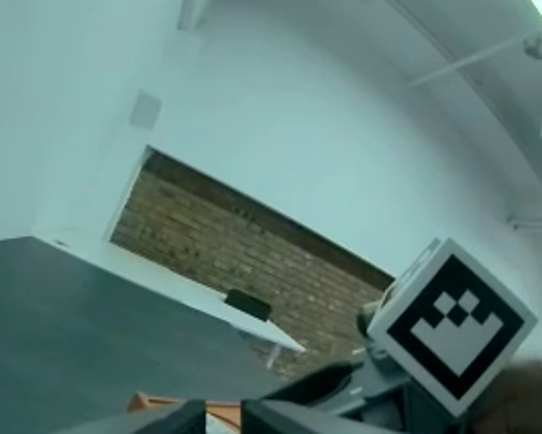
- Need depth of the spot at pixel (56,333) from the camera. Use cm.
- 35.7 centimetres.
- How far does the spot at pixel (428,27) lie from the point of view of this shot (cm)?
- 205.5 centimetres.
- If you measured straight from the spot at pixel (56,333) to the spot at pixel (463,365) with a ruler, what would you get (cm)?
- 47.3 centimetres.
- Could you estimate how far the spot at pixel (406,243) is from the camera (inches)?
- 94.9 inches.
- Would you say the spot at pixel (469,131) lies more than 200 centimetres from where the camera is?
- Yes.
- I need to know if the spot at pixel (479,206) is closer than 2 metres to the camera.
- No.
